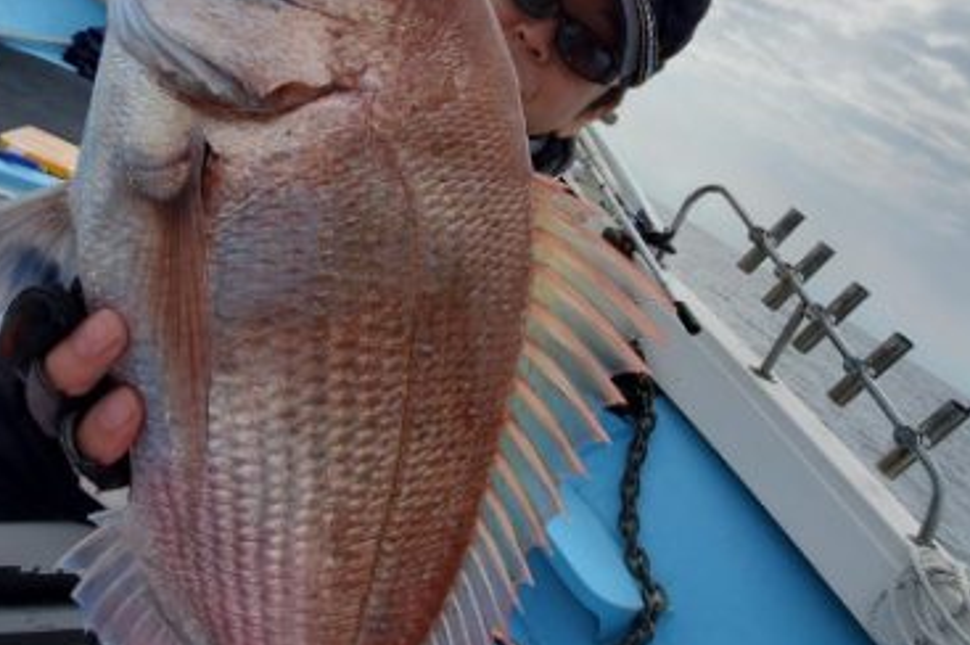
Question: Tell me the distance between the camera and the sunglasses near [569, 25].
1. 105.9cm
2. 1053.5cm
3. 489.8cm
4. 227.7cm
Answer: 1. 105.9cm

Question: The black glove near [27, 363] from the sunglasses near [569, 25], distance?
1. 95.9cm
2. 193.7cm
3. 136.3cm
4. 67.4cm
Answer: 4. 67.4cm

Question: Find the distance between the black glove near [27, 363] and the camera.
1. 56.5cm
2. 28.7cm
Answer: 1. 56.5cm

